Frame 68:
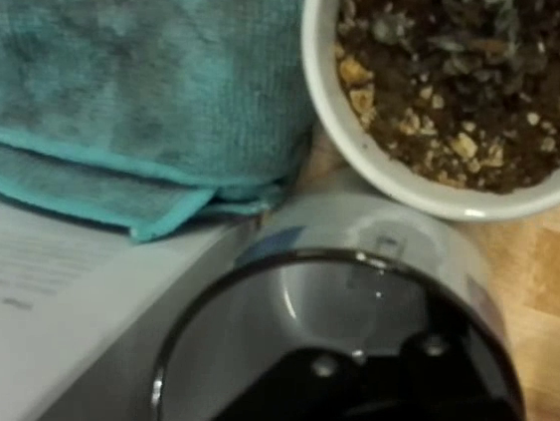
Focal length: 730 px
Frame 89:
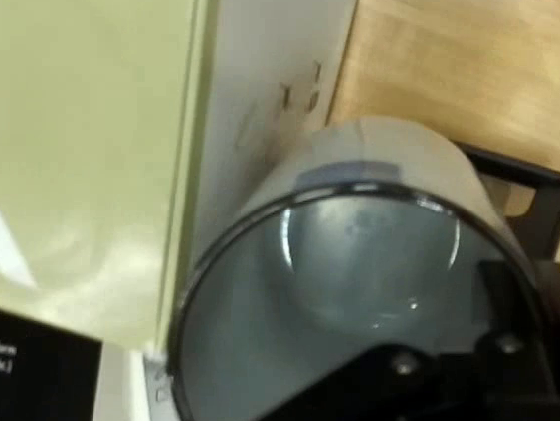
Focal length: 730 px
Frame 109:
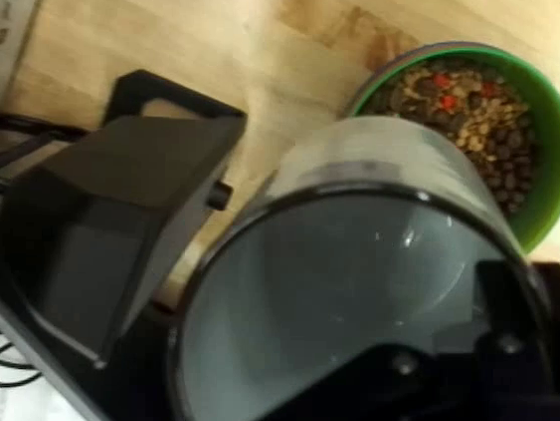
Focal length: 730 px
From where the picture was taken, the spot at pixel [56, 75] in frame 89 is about 0.18 m away.
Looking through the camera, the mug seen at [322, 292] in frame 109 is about 0.20 m away.
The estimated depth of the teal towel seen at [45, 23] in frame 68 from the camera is 0.21 m.
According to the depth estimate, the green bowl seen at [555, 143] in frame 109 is 0.35 m from the camera.
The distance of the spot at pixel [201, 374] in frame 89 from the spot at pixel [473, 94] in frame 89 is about 0.18 m.
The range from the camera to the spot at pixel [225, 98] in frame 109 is 0.39 m.
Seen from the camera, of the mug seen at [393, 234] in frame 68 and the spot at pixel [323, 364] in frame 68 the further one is the mug seen at [393, 234] in frame 68.
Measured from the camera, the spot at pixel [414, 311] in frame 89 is 0.20 m away.
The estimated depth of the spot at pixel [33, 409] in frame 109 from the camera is 0.44 m.
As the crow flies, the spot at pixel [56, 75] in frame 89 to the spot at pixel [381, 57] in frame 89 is 0.16 m.
